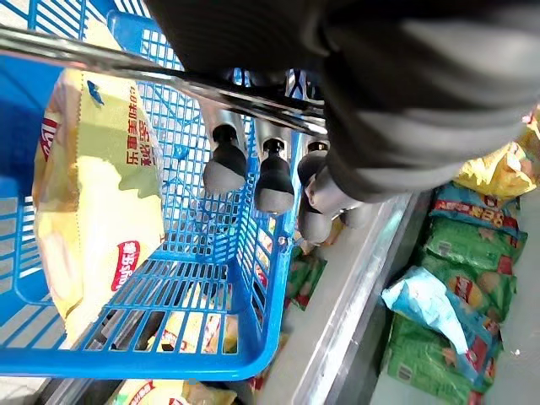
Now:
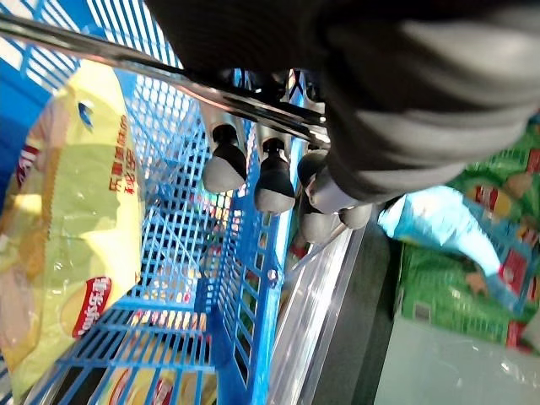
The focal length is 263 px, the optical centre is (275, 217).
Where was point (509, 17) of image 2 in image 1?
on the gripper
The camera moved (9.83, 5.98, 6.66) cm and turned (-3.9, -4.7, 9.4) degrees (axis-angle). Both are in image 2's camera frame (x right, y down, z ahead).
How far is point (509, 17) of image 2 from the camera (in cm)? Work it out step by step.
Same point in image 1: it moves with the camera, so can't triangulate
Estimated depth ~ 3.8 cm
